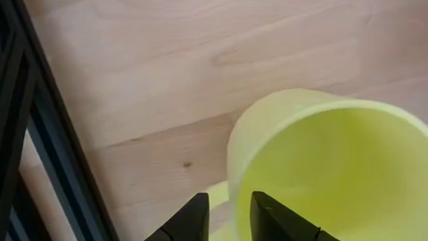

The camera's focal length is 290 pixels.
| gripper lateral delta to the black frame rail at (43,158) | Left 11.7 cm. |
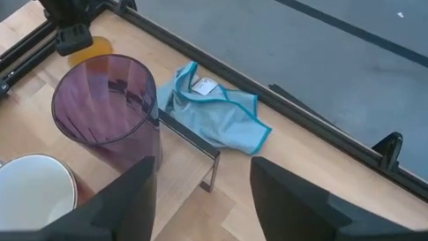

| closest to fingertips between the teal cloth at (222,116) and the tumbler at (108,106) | The tumbler. |
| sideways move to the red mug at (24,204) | Left 14.8 cm. |
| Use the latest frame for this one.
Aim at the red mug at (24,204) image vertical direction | Down. |
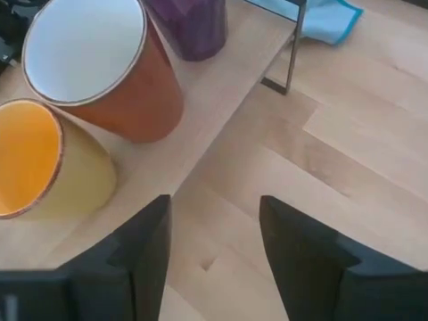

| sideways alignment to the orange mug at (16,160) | Left 15.9 cm. |
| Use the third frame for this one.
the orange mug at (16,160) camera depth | 23.9 cm. |
